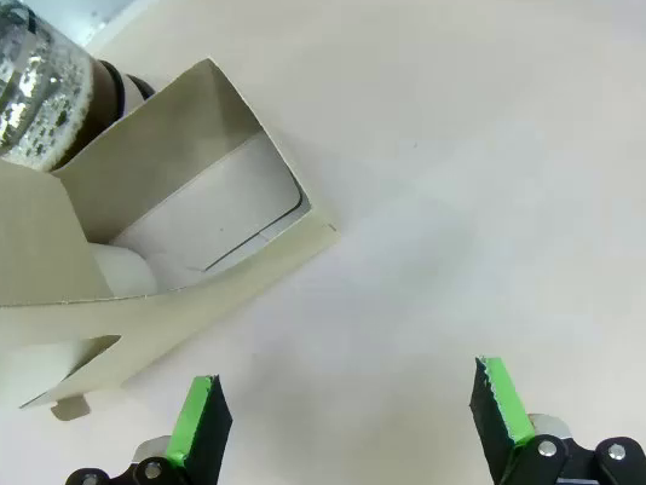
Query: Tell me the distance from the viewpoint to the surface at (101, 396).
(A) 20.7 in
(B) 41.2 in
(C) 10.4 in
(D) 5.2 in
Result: (C)
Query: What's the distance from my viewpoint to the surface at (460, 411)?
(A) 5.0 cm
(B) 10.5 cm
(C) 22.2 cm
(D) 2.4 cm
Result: (C)
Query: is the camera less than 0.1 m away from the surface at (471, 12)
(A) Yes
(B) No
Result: (B)
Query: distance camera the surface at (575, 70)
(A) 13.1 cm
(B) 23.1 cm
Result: (B)
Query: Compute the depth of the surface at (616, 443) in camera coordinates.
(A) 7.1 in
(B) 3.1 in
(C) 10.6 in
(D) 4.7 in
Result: (B)
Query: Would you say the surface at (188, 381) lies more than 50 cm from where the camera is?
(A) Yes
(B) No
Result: (B)
